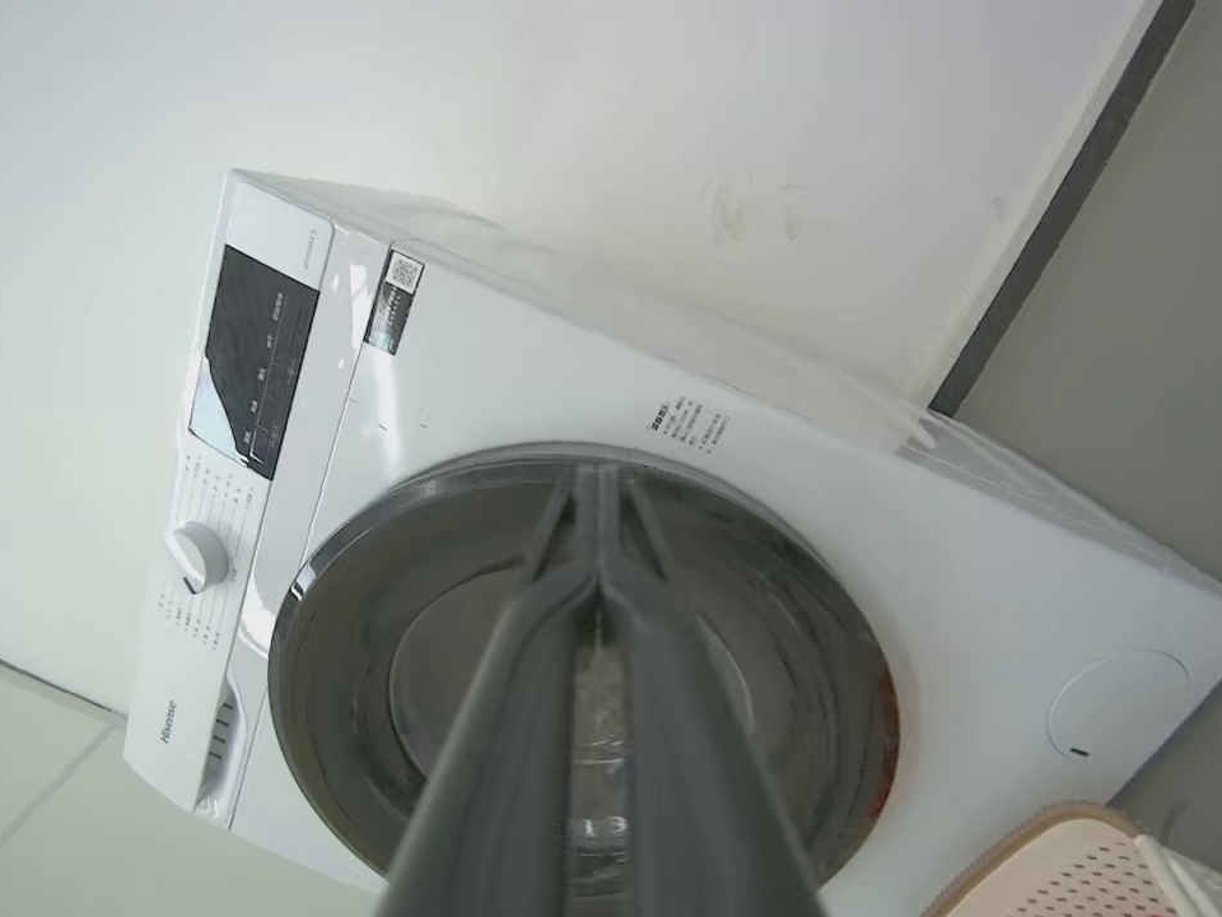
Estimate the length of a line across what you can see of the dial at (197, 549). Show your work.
True size ≈ 5.5 cm
Edges: (184, 524), (215, 584)
Apparent size = √((215 - 184)² + (584 - 524)²) = 68 px
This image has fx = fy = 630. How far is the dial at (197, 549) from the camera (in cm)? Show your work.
Distance = focal length · true size / apparent size = 630 · 5.5 / 68 = 51.0 cm
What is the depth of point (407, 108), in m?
0.961
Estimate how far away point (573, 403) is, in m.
0.434
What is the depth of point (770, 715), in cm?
48.2
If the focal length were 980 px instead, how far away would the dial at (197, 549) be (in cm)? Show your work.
Distance = focal length · true size / apparent size = 980 · 5.5 / 68 = 79.3 cm
